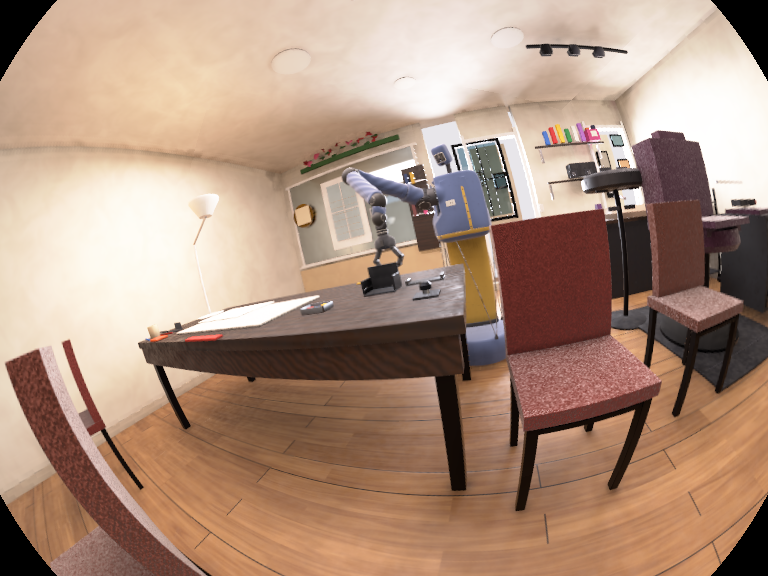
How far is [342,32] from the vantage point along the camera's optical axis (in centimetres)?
140.7

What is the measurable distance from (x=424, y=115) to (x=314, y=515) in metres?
4.470

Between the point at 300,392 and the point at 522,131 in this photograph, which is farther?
the point at 522,131

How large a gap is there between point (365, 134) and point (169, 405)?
14.816 ft

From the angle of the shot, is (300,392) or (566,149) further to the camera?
(566,149)

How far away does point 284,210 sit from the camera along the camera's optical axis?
450.2 cm

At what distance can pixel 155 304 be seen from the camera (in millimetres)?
2049

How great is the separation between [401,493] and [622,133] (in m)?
5.411

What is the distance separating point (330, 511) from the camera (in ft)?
2.616

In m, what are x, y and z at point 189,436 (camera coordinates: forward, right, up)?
(1.370, -1.463, -1.117)

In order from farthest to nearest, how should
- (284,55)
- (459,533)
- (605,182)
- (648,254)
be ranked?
(648,254) → (284,55) → (605,182) → (459,533)

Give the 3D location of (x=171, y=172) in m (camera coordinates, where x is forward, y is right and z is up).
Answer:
(2.273, -2.624, 1.426)

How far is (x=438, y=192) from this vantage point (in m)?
1.709

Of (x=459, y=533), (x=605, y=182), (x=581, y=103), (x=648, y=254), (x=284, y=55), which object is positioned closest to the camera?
(x=459, y=533)

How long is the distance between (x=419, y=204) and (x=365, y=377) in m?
1.374

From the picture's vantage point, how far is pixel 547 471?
732mm

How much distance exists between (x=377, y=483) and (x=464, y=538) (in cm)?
47.4

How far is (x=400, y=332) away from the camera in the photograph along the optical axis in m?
0.673

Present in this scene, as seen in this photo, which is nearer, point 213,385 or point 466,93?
point 213,385

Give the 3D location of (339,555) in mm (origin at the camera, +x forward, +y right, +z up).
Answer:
(574, -158, -947)

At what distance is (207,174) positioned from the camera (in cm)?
284.0

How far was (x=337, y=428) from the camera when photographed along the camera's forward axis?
1412 mm

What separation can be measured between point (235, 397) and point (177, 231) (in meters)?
2.040
